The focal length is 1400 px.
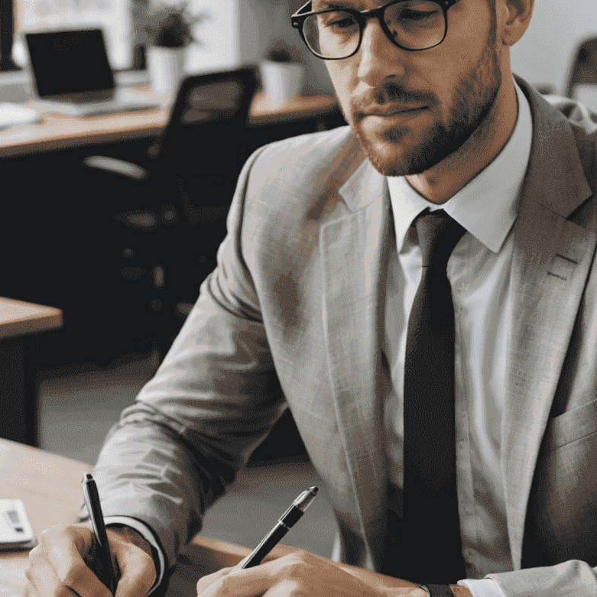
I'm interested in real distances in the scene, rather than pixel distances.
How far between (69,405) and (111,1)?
222 cm

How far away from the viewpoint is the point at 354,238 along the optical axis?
1.54m

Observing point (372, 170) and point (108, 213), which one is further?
point (108, 213)

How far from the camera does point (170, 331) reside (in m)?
4.63

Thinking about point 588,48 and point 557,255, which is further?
point 588,48

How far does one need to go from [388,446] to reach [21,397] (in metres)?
1.15

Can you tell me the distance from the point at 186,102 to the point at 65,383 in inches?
43.8

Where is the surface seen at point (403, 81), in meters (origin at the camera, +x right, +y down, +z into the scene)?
(0.10, -0.21, 1.39)

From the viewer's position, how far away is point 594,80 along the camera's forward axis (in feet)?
19.2

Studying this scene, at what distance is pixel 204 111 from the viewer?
15.1ft

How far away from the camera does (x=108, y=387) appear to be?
4.82 metres

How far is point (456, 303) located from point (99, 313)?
13.3 feet

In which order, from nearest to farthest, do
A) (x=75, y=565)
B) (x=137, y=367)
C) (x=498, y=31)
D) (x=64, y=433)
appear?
(x=75, y=565)
(x=498, y=31)
(x=64, y=433)
(x=137, y=367)

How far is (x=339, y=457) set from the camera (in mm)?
1503

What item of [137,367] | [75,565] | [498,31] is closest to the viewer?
[75,565]

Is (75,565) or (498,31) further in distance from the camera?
(498,31)

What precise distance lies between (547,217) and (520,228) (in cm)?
3

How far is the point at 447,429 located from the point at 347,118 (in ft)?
1.12

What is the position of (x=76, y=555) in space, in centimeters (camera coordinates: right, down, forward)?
(-19, 22, 121)

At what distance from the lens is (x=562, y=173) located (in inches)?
56.4

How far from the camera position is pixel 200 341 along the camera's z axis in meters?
1.63

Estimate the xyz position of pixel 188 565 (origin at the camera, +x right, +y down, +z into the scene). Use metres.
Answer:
(-0.11, 0.27, 1.40)

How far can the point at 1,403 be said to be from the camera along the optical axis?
2490 millimetres
